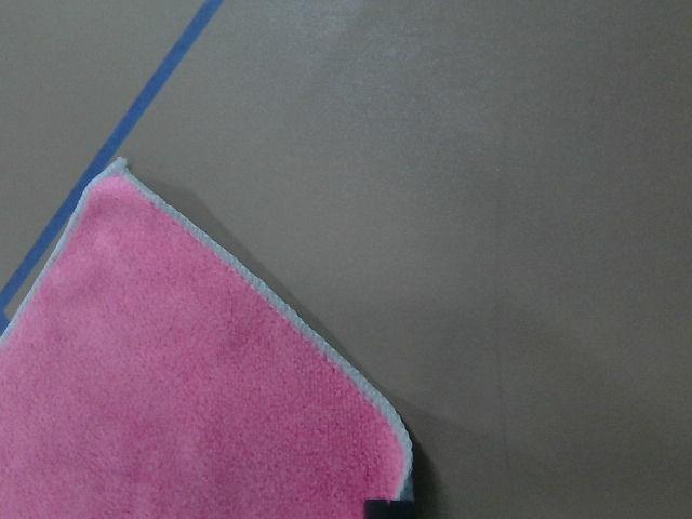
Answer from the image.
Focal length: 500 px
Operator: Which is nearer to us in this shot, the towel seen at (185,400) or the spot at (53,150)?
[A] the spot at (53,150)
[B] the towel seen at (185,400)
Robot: B
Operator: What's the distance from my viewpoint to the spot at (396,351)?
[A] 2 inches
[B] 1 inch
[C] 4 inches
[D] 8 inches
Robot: D
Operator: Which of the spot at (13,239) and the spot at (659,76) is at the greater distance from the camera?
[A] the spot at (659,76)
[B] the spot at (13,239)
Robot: B
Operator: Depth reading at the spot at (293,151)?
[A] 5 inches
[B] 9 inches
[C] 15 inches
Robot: B
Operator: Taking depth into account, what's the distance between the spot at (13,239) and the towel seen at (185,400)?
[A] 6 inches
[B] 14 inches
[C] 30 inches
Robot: A
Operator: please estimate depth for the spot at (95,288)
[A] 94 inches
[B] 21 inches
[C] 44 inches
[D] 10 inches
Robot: D
